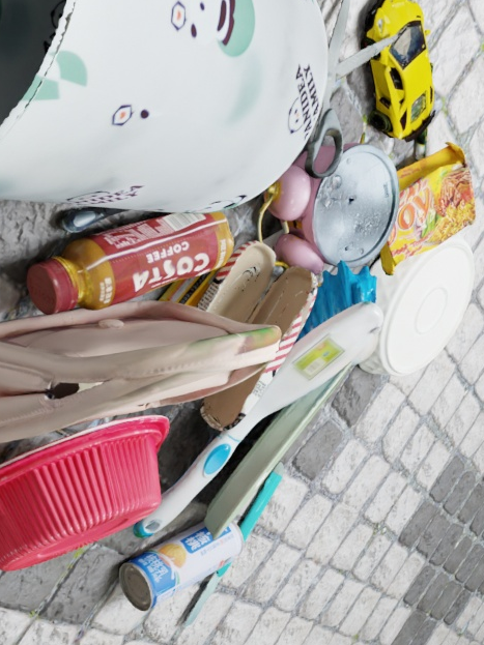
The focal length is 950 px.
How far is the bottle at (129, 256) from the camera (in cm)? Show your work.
Opposite edges: (28, 293), (230, 230)
Physical size across the line of sight ≈ 16.8 cm
Size in pixels = √((230 - 28)² + (293 - 230)²) = 212 px
Distance = focal length · physical size / size in pixels = 950 · 16.8 / 212 = 75.3 cm
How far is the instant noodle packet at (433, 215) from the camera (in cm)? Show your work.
Opposite edges: (455, 144), (386, 273)
Physical size across the line of sight ≈ 15.9 cm
Size in pixels = √((455 - 386)² + (273 - 144)²) = 146 px
Distance = focal length · physical size / size in pixels = 950 · 15.9 / 146 = 103.5 cm
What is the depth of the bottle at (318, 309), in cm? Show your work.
Opposite edges: (266, 367), (376, 290)
Physical size across the line of sight ≈ 13.7 cm
Size in pixels = √((376 - 266)² + (367 - 290)²) = 134 px
Distance = focal length · physical size / size in pixels = 950 · 13.7 / 134 = 97.1 cm
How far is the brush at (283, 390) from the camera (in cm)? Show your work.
Opposite edges: (361, 298), (155, 532)
Physical size across the line of sight ≈ 28.7 cm
Size in pixels = √((361 - 155)² + (532 - 298)²) = 312 px
Distance = focal length · physical size / size in pixels = 950 · 28.7 / 312 = 87.4 cm
